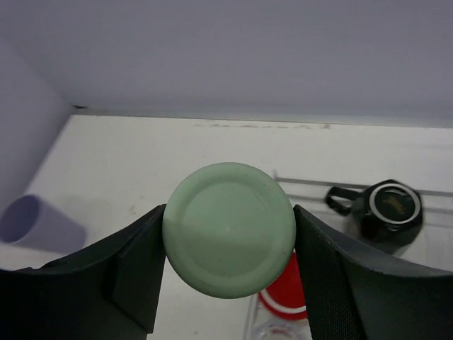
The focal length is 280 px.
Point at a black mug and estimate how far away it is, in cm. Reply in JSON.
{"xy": [386, 212], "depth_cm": 29.6}
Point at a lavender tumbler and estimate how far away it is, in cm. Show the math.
Position in the image: (46, 234)
Edges: (39, 249), (47, 203)
Apparent size = sqrt((47 - 39)^2 + (249 - 203)^2) = 47 px
Physical size ≈ 7.4 cm
Distance from the camera = focal length * physical size / apparent size = 280 * 7.4 / 47 = 44.1 cm
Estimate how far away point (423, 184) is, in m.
0.45
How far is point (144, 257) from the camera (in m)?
0.11
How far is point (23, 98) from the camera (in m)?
0.66
